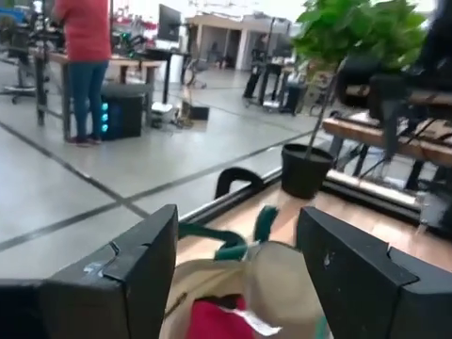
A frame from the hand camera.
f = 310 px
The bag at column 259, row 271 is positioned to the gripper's right.
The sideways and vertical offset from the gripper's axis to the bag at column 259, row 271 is 3.0 centimeters to the right and 11.3 centimeters down.
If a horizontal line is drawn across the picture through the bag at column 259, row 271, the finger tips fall above it.
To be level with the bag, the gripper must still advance 11.9 centimeters.
